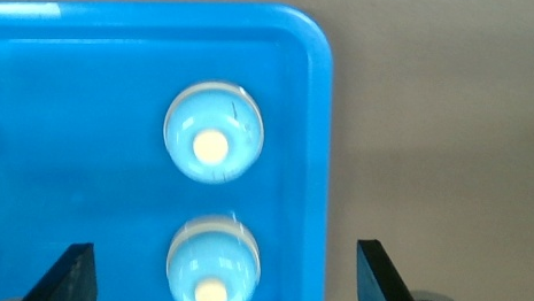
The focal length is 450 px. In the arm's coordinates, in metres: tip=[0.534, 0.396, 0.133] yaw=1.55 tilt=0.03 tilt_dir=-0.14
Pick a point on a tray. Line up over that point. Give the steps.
Tray: at (62, 89)
Where the gripper would land: (235, 164)
Error right in the image ≈ -0.114 m
Error up in the image ≈ 0.042 m
Image right, in the arm's axes = (cos(yaw), sin(yaw)) = (cos(1.55), sin(1.55)) = (0.021, 1.000)
Image up, in the arm's axes = (-sin(yaw), cos(yaw)) = (-1.000, 0.021)
Move = error right · image right + error up · image up = -0.114 · (0.021, 1.000) + 0.042 · (-1.000, 0.021) = (-0.044, -0.113) m
New position = tip + move = (0.534, 0.396) + (-0.044, -0.113) = (0.490, 0.283) m
Length of the move = √((-0.044)² + (-0.113)²) = 0.121 m
Already lined up (within 0.02 m)? 0.121 ≥ 0.02, so no
